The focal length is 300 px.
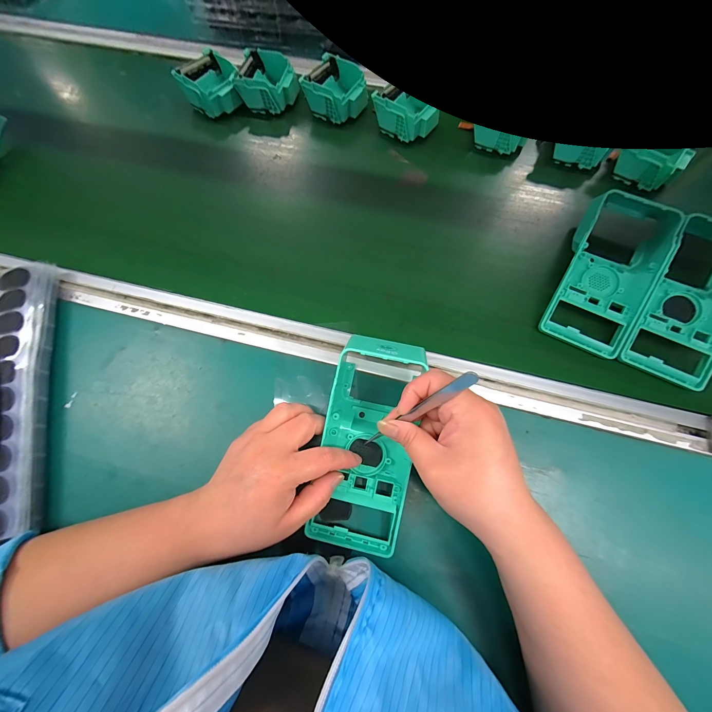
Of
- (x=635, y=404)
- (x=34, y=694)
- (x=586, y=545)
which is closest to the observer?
(x=34, y=694)

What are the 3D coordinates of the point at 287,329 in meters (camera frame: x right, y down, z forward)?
(-0.076, -0.030, 0.332)

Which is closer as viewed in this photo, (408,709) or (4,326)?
(408,709)

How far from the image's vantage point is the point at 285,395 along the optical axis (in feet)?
1.01

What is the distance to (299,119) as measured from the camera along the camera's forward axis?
458mm

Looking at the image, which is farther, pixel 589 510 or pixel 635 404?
pixel 635 404

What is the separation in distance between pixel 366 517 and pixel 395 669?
0.12 metres

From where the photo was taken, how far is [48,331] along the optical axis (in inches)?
13.03

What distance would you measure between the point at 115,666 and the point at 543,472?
33.3 cm

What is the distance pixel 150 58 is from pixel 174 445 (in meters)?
0.65

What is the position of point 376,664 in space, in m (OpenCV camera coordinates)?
(0.010, 0.159, 0.154)

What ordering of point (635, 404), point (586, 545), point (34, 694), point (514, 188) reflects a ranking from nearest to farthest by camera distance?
point (34, 694)
point (586, 545)
point (635, 404)
point (514, 188)

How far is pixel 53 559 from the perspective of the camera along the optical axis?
22.3 cm

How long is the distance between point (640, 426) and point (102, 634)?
1.468ft

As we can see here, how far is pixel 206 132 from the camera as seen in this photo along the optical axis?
1.479 ft

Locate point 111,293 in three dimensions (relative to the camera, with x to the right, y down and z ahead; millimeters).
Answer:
(-293, -76, 359)

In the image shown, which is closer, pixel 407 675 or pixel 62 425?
pixel 407 675

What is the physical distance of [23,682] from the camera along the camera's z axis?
0.464 feet

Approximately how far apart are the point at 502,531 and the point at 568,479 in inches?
5.55

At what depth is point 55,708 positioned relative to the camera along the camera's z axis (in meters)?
0.14

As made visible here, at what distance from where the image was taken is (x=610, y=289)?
12.95 inches

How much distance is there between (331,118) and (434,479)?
0.49m

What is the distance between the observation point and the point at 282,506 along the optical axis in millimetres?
227
